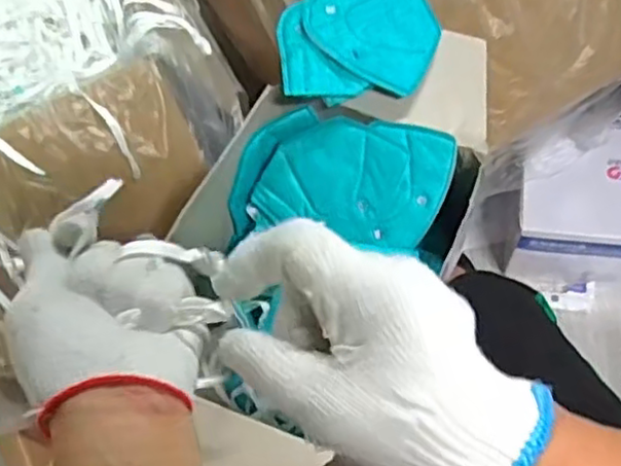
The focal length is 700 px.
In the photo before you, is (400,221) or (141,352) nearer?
(141,352)

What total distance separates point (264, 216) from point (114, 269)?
12.13 inches

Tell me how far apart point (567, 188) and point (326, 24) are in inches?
20.09

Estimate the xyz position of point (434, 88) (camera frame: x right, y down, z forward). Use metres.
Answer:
(0.105, -0.119, 0.586)

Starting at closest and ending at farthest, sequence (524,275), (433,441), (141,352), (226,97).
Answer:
1. (433,441)
2. (141,352)
3. (226,97)
4. (524,275)

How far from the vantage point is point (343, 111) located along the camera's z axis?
60.9cm

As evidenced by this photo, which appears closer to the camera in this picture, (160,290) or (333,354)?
(333,354)

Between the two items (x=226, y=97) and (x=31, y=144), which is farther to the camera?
(x=226, y=97)

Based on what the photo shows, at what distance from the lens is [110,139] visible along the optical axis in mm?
633

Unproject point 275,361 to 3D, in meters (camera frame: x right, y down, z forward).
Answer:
(-0.014, 0.055, 0.299)

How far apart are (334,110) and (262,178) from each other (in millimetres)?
89

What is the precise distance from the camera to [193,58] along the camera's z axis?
674 millimetres

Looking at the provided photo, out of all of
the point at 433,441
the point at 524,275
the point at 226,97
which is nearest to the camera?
the point at 433,441

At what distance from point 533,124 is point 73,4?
46.9 cm

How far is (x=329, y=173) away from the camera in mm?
602

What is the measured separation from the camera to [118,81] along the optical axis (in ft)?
2.070

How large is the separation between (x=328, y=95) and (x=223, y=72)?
204 mm

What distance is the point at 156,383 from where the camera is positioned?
302 mm

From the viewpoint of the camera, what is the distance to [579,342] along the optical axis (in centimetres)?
108.2

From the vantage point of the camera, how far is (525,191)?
0.960m

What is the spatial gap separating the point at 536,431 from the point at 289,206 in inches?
14.72

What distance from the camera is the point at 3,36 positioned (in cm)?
63.3

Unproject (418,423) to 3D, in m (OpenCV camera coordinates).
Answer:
(0.044, 0.077, 0.277)
